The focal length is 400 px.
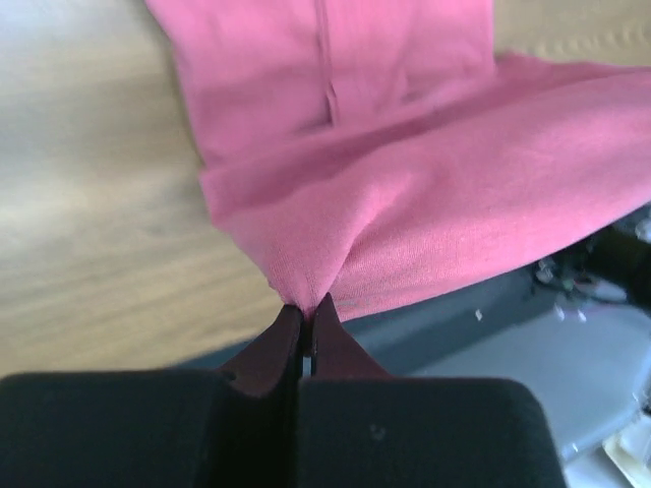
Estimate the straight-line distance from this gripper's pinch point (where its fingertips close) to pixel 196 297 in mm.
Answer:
168

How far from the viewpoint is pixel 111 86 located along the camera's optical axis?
213 mm

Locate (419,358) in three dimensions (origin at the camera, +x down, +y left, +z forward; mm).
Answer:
(118, -99, 431)

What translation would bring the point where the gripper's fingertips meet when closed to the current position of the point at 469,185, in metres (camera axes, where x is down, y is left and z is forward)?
(-0.044, -0.068, 0.025)

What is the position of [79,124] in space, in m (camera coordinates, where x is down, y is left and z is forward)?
(-0.068, 0.135, 0.214)

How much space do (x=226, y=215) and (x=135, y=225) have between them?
0.189ft

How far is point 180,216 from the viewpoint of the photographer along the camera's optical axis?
10.21 inches

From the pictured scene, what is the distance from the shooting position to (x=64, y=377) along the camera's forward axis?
3.4cm

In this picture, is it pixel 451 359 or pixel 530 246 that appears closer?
pixel 530 246

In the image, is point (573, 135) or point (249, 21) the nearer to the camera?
point (573, 135)

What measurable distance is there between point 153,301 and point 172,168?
96 millimetres

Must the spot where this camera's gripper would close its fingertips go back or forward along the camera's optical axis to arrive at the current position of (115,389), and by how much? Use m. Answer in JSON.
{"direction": "back", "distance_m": 0.116}

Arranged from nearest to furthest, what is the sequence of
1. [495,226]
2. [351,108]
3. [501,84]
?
[495,226] → [351,108] → [501,84]

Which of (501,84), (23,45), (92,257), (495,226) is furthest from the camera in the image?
(501,84)

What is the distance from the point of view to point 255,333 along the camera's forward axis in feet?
1.075

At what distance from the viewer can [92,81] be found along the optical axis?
209 mm

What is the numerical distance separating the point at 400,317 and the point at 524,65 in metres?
0.239

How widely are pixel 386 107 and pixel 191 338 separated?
0.733 ft

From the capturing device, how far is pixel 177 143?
0.240 meters

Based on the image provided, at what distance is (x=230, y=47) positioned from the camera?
0.747 feet

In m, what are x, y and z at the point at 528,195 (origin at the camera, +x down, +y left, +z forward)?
(-0.023, -0.087, 0.171)

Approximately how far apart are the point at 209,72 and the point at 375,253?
0.507 feet

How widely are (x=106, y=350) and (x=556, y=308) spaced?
515 millimetres

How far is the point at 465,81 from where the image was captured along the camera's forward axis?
295 mm

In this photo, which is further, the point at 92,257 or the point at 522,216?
the point at 92,257

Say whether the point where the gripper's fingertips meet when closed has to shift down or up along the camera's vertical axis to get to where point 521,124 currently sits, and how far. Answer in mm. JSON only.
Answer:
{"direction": "up", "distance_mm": 76}

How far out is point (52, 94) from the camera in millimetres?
204
